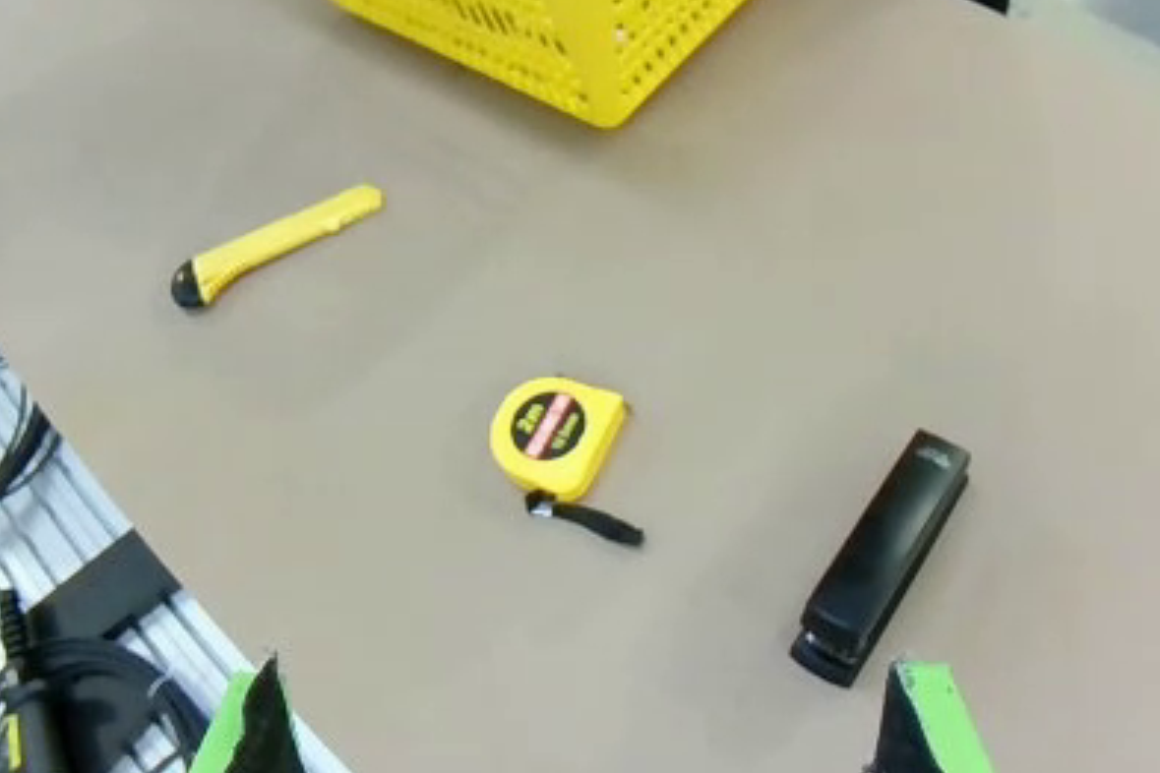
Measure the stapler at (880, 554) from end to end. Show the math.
True span ≈ 12.1 cm
Endpoints: (812, 674), (945, 441)
Apparent span = √((945 − 812)² + (674 − 441)²) = 268 px
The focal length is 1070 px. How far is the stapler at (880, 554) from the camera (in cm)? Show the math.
Depth = focal length × true span / apparent span = 1070 × 12.1 / 268 = 48.3 cm
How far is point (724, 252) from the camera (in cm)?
58.8
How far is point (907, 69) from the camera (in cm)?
63.1
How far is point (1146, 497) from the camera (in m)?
0.47
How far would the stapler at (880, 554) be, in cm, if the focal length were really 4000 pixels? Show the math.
Depth = focal length × true span / apparent span = 4000 × 12.1 / 268 = 180.6 cm
